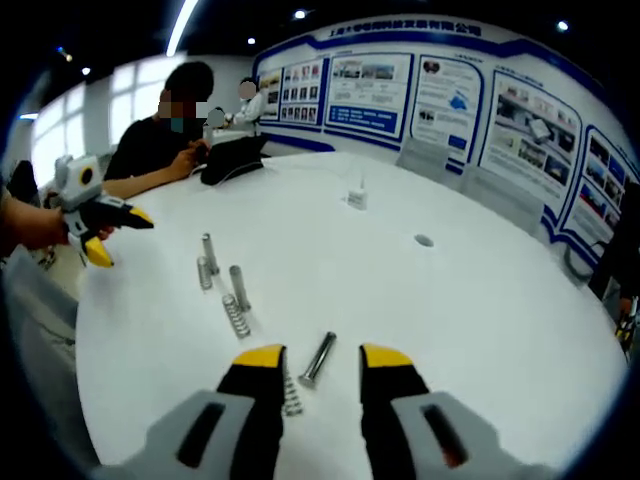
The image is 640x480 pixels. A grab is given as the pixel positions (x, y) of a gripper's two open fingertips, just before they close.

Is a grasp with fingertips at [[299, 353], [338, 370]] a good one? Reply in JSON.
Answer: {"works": true}

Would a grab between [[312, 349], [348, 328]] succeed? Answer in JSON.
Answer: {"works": false, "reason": "slips"}

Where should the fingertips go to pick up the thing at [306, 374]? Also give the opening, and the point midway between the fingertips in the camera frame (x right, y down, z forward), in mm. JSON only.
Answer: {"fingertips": [[304, 352], [336, 365]], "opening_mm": 33, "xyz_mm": [-3, 103, 174]}

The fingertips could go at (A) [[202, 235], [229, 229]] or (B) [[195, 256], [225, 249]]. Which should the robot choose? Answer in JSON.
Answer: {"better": "B", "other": "misses"}

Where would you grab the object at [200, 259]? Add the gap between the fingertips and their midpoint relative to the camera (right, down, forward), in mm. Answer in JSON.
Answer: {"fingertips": [[189, 258], [232, 250]], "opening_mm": 58, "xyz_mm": [-143, 9, 239]}

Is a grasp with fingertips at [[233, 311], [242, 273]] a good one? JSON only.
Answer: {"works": true}

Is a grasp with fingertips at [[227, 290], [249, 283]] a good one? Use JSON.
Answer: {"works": true}

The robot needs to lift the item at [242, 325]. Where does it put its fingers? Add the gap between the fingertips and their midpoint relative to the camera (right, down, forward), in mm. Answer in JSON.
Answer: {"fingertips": [[215, 285], [260, 304]], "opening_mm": 57, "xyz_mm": [-88, 48, 195]}

